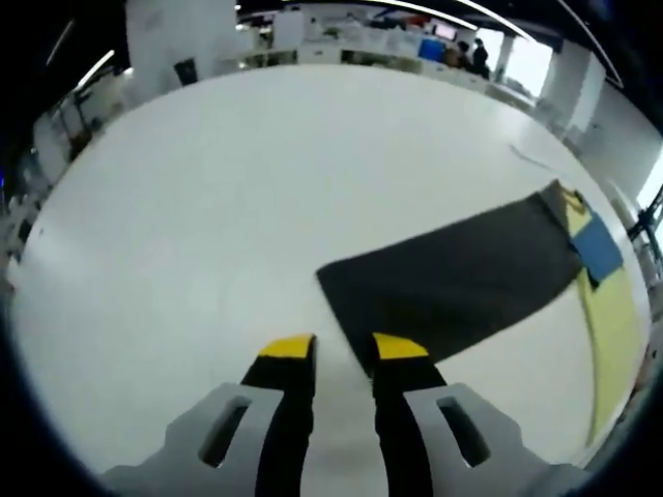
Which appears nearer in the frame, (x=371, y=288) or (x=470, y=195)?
(x=371, y=288)

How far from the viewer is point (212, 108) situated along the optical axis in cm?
34.8

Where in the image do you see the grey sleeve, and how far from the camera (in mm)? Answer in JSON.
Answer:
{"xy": [456, 280], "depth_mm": 144}

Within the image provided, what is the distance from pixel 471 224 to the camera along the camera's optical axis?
17.8 cm

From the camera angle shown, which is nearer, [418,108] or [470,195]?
[470,195]

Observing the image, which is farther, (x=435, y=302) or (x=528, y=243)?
(x=528, y=243)

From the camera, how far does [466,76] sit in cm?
146.5

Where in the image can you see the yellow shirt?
(611,311)

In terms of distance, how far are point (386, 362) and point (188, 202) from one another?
22.0cm

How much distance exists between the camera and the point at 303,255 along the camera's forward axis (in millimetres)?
154

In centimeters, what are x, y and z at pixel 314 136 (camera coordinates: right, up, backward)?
(-3.3, 13.4, -25.5)

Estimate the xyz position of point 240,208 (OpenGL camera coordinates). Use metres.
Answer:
(-0.087, 0.029, -0.177)

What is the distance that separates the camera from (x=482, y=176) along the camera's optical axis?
233 millimetres

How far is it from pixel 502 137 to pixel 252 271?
53.6cm

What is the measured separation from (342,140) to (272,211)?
0.452 feet

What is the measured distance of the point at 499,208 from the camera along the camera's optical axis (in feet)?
0.646

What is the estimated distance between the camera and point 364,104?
0.340m

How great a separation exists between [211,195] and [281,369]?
179 millimetres

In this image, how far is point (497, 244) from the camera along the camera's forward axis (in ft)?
0.544
